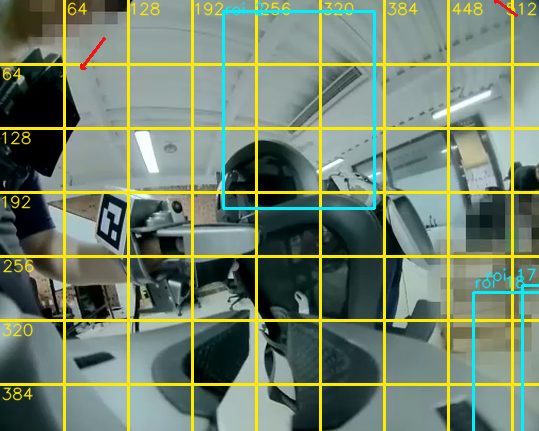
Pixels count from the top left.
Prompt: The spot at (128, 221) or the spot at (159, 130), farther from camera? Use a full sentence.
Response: Comparing the spot at (128, 221) with the spot at (159, 130), the object at greater depth is the spot at (159, 130).

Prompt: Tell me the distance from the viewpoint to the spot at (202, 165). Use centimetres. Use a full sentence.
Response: The camera's distance to the spot at (202, 165) comes out to 362 centimetres.

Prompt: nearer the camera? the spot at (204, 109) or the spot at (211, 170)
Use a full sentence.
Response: Of the spot at (211, 170) and the spot at (204, 109), the one nearer the lens is the spot at (204, 109).

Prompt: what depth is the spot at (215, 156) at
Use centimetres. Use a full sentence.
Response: The camera sees the spot at (215, 156) at a depth of 302 centimetres.

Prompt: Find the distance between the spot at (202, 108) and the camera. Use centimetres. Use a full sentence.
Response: The depth of the spot at (202, 108) is 201 centimetres.

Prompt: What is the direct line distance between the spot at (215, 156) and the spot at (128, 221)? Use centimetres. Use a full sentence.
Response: The actual distance between the spot at (215, 156) and the spot at (128, 221) is close to 327 centimetres.

